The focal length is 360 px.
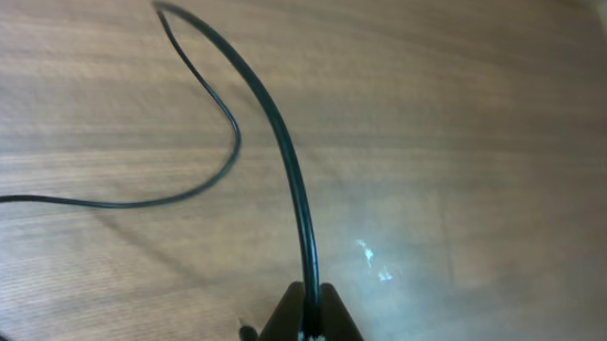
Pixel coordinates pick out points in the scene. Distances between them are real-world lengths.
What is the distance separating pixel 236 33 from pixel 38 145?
0.564 feet

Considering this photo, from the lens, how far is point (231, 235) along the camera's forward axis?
27.0 cm

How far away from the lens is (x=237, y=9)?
0.320 metres

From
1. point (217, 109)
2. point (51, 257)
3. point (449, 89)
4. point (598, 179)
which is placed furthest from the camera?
point (598, 179)

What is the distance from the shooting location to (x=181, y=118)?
276 mm

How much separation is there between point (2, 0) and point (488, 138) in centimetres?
46.1

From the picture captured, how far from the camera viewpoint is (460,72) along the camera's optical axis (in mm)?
425

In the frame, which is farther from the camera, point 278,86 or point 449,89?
point 449,89

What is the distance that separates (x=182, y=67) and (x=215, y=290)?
17.3 cm

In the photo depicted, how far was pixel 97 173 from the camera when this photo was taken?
24.4cm

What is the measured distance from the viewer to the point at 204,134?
0.280 meters

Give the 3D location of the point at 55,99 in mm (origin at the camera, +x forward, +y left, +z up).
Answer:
(245, 167, 48)

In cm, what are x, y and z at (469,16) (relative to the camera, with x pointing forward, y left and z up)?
(46.0, -21.7, 20.2)

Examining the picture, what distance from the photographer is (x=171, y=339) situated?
238 millimetres

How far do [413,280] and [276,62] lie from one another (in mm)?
235

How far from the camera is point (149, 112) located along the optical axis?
0.878 ft

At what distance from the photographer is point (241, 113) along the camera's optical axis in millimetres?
297

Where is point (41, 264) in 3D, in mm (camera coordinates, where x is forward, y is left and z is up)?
(220, 159, -57)

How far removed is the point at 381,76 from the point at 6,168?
316 mm

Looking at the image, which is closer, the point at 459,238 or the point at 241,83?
the point at 241,83

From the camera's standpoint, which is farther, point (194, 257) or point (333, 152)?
point (333, 152)

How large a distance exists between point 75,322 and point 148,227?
0.069 meters

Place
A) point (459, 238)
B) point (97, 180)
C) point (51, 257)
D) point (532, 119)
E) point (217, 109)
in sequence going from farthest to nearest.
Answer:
point (532, 119) > point (459, 238) > point (217, 109) > point (97, 180) > point (51, 257)
